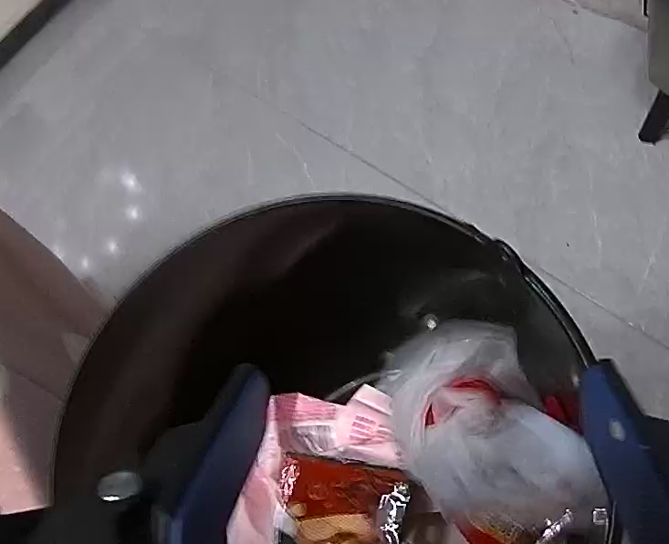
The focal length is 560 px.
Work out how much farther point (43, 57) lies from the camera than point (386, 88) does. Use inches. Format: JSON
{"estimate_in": 24.0}
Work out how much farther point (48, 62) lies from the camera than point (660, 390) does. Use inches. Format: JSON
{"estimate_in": 36.2}
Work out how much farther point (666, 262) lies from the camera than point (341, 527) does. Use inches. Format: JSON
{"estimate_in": 13.6}
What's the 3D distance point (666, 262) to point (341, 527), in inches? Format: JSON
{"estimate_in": 20.7}
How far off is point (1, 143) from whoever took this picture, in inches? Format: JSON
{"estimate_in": 51.7}
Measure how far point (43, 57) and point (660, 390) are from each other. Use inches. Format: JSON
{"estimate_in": 68.6}
